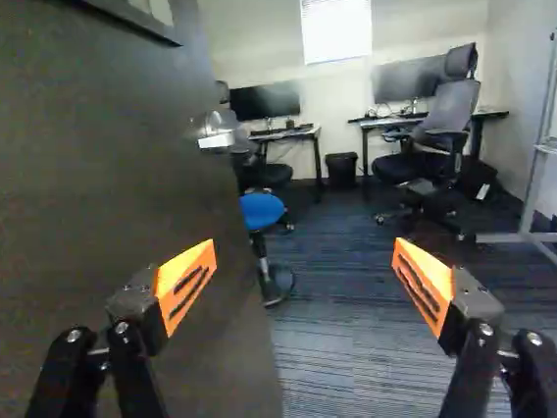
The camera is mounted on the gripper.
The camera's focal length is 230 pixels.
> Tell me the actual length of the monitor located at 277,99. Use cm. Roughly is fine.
81 cm
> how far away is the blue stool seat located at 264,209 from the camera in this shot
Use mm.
1146 mm
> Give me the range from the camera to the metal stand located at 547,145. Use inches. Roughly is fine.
46 in
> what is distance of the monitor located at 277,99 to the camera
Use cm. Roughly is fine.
260 cm
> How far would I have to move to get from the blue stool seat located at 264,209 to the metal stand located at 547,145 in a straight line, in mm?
1506 mm
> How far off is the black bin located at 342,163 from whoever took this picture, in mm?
2640 mm
